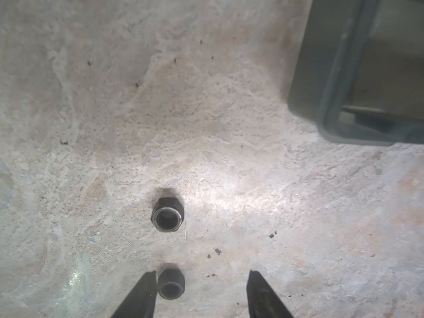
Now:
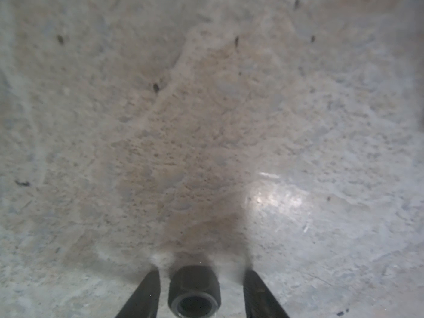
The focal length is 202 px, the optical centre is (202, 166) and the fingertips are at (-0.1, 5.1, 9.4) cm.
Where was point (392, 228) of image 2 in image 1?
[286, 166]
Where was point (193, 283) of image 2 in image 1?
[165, 202]
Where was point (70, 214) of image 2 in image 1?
[90, 162]
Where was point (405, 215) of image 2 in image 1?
[291, 156]
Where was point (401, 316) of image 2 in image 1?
[315, 237]
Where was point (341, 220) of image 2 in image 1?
[253, 161]
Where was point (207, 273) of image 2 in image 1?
[175, 200]
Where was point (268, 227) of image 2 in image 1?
[209, 167]
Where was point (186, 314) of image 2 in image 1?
[162, 227]
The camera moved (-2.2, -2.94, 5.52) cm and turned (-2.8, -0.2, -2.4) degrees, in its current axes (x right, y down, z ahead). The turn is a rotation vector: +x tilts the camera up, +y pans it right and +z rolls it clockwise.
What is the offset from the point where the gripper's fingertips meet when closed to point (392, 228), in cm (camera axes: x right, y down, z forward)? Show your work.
Same point in image 1: (286, 166)
Lens distortion: small
Without the rotation = (286, 166) rotated by (2.8, 0.2, 2.4) degrees = (287, 160)
Parallax in x = 287 - 392 = -105 px
Pixels from centre = 287 - 202 = 85 px
Depth = (focal length * move right - pixels from centre * move ahead) / parallax = (202 * (-2.2) - 85 * 5.52) / (-105) = (-444.4 - 469.2) / (-105) = -913.6 / (-105) = 8.7 cm
Right of the camera: about 8.3 cm
Down from the camera: about 2.5 cm
Offset = (right, down, depth) - fingertips = (8.3, 2.5, 8.7) - (-0.1, 5.1, 9.4) = (8.4, -2.6, -0.7) cm
Between the fingers? no
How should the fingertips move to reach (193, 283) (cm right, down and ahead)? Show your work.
Same point in image 1: (165, 202)
Lens distortion: small
Without the rotation = (165, 202) rotated by (2.8, 0.2, 2.4) degrees = (165, 190)
Parallax in y = 190 - 283 = -93 px
Pixels from centre = 190 - 166 = 24 px
Depth = (focal length * move down - pixels from centre * move ahead) / parallax = (202 * (-2.94) - 24 * 5.52) / (-93) = (-593.88 - 132.48) / (-93) = -726.36 / (-93) = 7.8 cm
Right of the camera: about -0.3 cm
Down from the camera: about 4.2 cm
Offset = (right, down, depth) - fingertips = (-0.3, 4.2, 7.8) - (-0.1, 5.1, 9.4) = (-0.2, -0.9, -1.6) cm
Between the fingers? maybe
